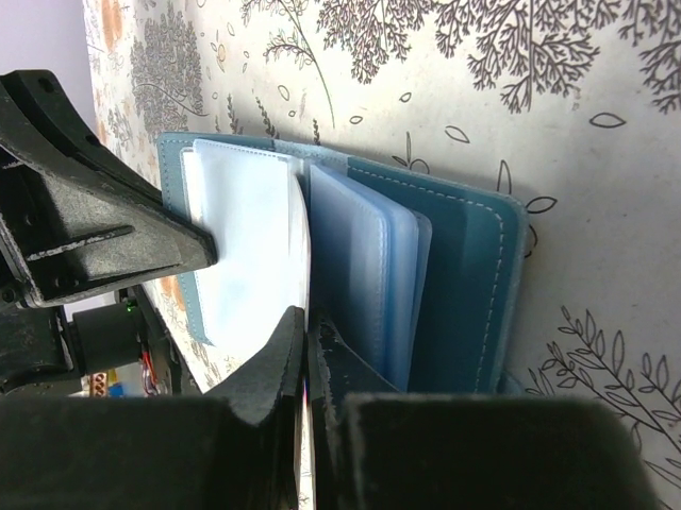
**Does the surface at (31, 330) lie beyond 20 cm of the camera?
[A] Yes [B] No**
A

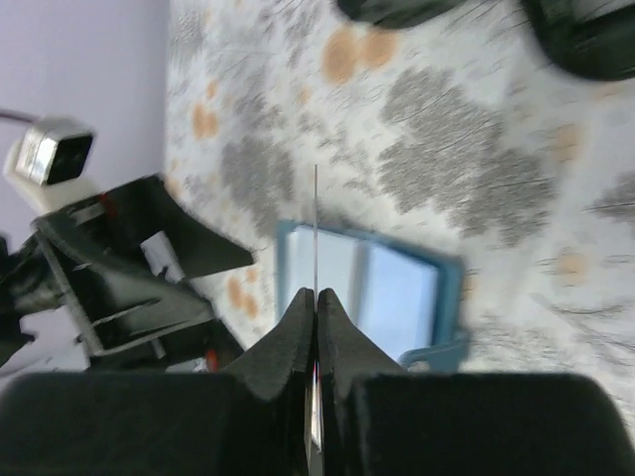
**Does the surface at (21, 277) lie beyond 20 cm of the camera?
[A] Yes [B] No**
A

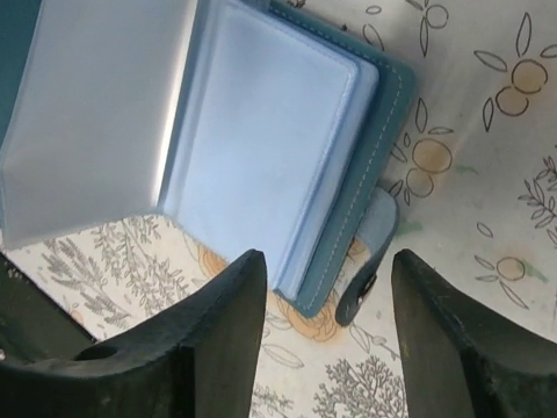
**Does the surface at (78, 273) lie beyond 41 cm of the camera?
[A] No [B] Yes**
A

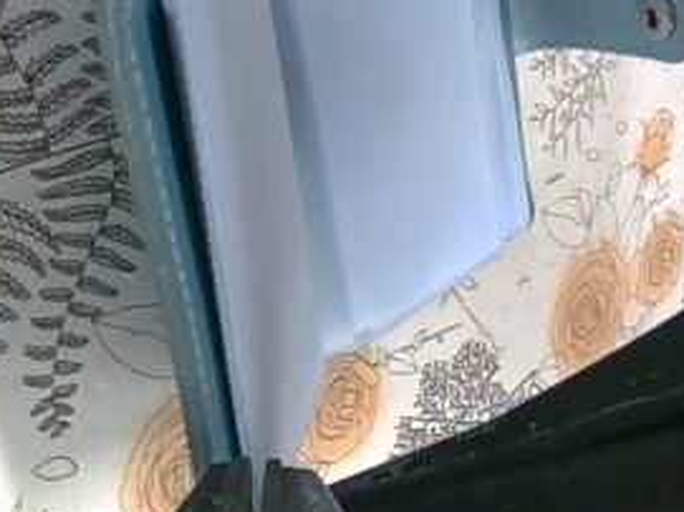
**Does the surface at (319, 16) lie beyond 40 cm of the camera?
[A] Yes [B] No**
B

